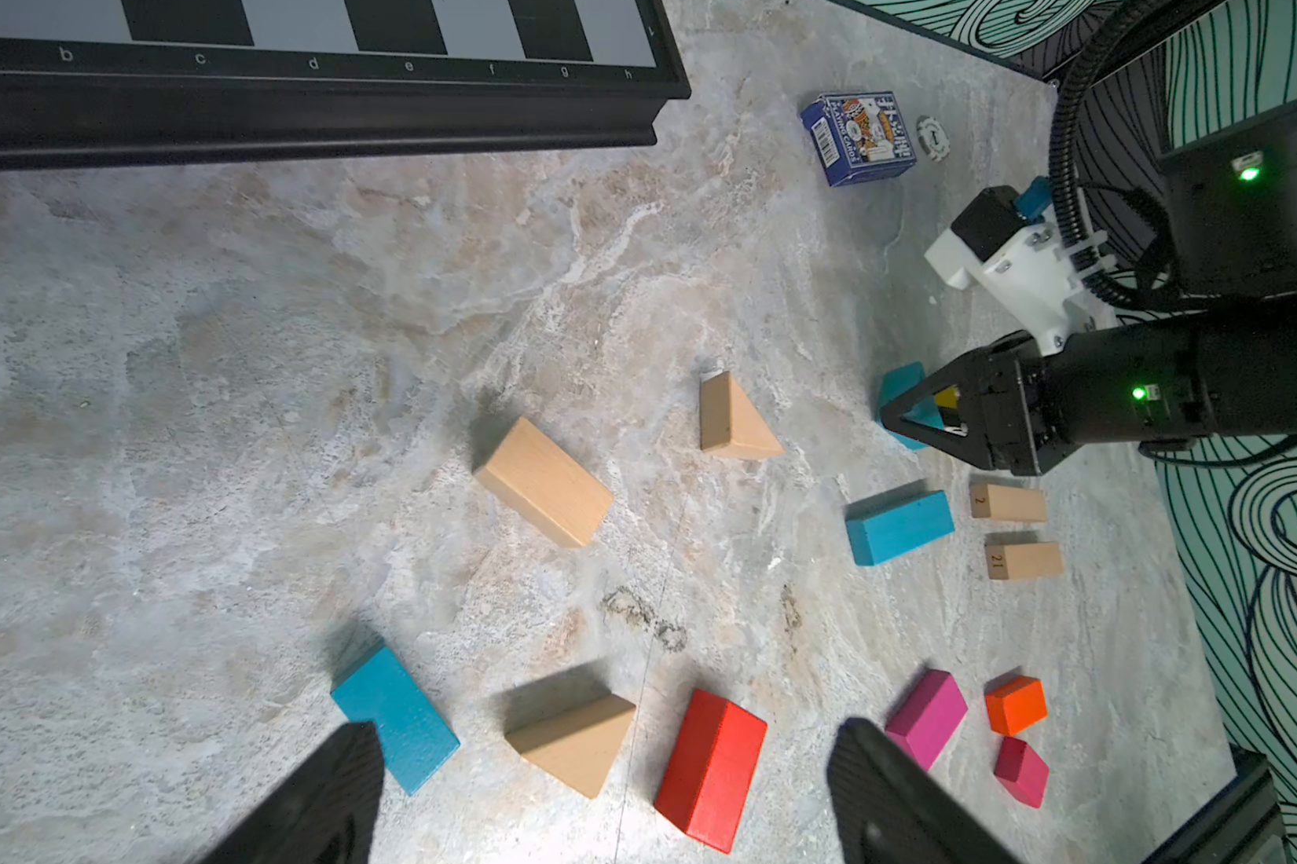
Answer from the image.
- Is the red block at (708, 779)'s width bigger than 2 cm?
- Yep.
